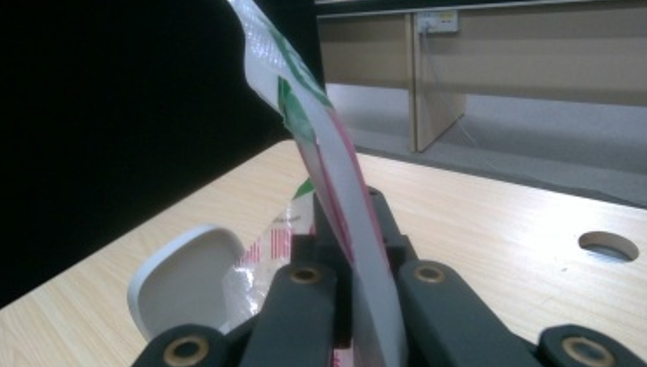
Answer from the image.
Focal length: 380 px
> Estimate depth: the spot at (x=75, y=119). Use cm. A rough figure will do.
approximately 84 cm
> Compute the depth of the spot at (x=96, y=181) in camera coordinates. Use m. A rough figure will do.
approximately 0.89 m
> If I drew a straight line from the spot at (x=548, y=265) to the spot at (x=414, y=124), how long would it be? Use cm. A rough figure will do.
approximately 162 cm
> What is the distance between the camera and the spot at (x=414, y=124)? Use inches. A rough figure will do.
approximately 77 in
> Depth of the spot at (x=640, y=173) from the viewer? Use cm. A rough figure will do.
approximately 165 cm
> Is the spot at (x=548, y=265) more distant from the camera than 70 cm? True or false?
false
